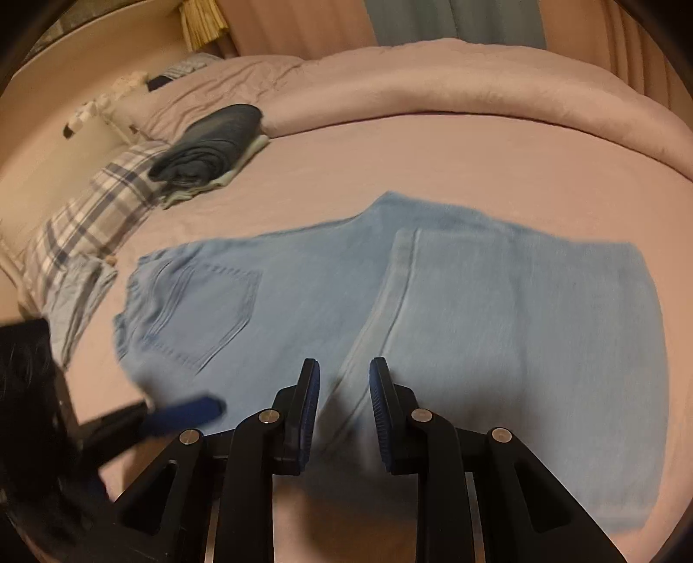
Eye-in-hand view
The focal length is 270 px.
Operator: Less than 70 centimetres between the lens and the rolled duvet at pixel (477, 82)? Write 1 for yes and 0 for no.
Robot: 1
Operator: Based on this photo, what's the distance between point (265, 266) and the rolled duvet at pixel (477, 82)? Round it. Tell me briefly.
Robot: 44 centimetres
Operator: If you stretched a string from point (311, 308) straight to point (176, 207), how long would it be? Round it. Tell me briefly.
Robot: My estimate is 45 centimetres.
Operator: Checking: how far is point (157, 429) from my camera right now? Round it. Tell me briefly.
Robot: Its depth is about 11 centimetres.
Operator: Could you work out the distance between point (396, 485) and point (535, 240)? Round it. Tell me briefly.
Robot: 18 centimetres or so.
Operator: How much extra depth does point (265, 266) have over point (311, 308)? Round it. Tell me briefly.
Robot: Point (265, 266) sits 4 centimetres further back.
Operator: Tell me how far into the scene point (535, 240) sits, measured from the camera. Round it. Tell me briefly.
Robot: About 15 centimetres from the camera.
